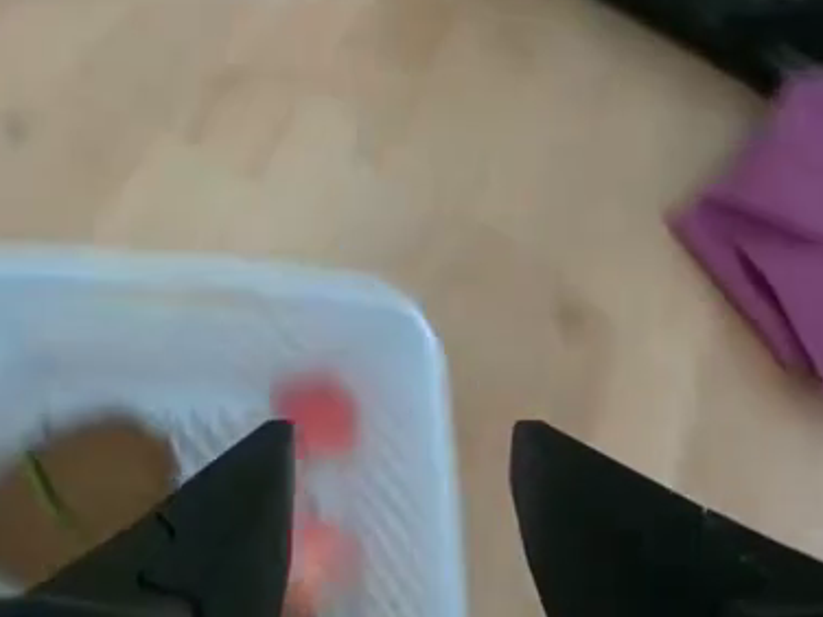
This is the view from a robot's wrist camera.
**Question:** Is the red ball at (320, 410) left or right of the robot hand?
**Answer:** Left.

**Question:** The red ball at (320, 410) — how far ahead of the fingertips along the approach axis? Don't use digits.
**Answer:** Fourteen centimetres.

